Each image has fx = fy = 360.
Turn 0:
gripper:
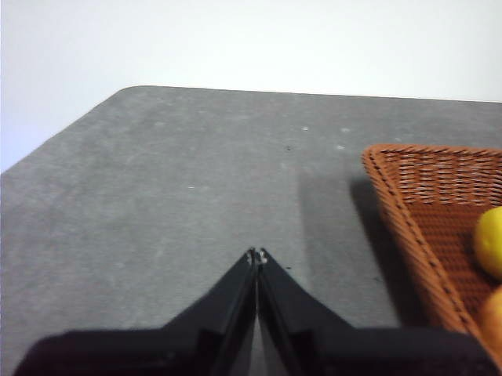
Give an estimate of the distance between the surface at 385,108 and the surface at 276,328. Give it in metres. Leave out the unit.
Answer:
0.660
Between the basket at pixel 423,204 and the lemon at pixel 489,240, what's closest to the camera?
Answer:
lemon
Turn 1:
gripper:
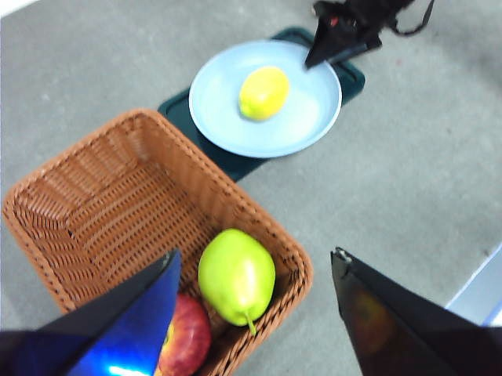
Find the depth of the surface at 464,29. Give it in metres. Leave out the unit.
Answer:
0.558
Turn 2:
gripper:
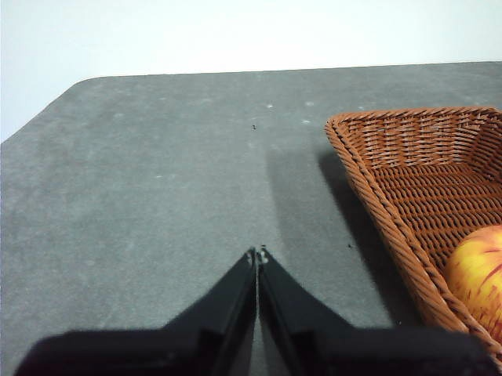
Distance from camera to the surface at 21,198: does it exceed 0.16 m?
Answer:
yes
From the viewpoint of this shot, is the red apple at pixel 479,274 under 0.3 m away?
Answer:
yes
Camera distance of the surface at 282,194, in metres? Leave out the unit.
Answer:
0.366
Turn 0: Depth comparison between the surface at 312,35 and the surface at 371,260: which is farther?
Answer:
surface at 312,35
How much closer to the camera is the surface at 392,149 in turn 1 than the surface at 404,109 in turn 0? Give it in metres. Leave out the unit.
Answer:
0.214
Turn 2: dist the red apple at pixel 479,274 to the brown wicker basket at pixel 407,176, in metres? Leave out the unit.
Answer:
0.191
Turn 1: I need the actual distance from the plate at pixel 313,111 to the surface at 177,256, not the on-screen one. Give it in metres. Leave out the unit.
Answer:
0.392
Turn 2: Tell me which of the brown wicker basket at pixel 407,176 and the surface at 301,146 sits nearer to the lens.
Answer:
brown wicker basket at pixel 407,176
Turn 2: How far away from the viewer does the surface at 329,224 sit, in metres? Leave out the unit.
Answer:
0.324
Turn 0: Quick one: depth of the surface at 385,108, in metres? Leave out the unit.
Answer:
0.675
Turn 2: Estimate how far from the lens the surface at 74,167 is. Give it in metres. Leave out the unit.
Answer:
0.418
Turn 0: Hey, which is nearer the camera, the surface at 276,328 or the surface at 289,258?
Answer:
surface at 276,328
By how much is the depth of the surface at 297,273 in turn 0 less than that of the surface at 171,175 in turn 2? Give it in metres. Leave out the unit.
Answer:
0.101
